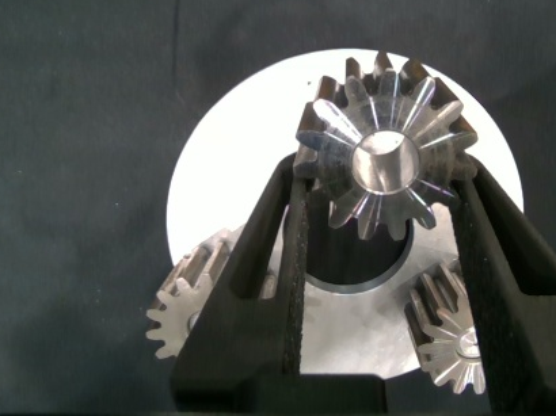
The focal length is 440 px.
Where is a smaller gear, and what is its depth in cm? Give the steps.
Position in the image: (440, 309)
Edges: (429, 274), (457, 393)
Apparent size = sqrt((457 - 429)^2 + (393 - 274)^2) = 122 px
Actual size ≈ 4.3 cm
Distance = focal length * actual size / apparent size = 440 * 4.3 / 122 = 15.5 cm
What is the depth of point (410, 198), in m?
0.102
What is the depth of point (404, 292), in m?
0.175
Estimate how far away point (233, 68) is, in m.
0.160
